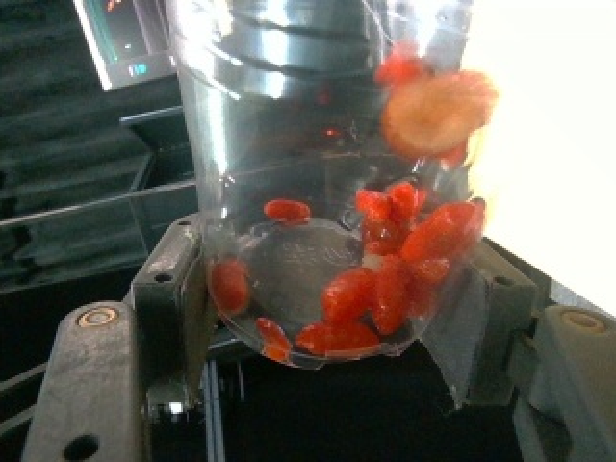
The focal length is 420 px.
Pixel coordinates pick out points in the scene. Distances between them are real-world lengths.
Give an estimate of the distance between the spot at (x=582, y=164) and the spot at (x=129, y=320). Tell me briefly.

About 33.1 cm apart.

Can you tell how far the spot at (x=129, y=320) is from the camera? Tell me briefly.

6.9 cm from the camera.

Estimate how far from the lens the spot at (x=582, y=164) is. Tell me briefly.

30.6 cm from the camera.

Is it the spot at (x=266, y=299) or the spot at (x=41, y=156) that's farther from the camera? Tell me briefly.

Looks like the spot at (x=41, y=156).

